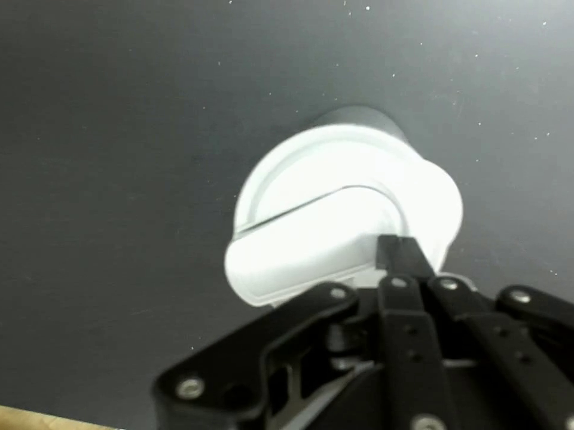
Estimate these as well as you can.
**How far is the jug lid located at x=318, y=239 from me, looking through this camera, in millimetres?**
178

**Which is nearest the camera out of the point at x=294, y=287 and the point at x=502, y=316?**
point at x=502, y=316

**At what distance from the camera does the point at x=89, y=187 appear, in millimetres?**
471

**What depth would a depth sensor at the camera report for the point at x=154, y=18, in millimetres?**
410

**Compute the depth of the point at x=473, y=190 in camera coordinates. I need it in millimetres.**
391

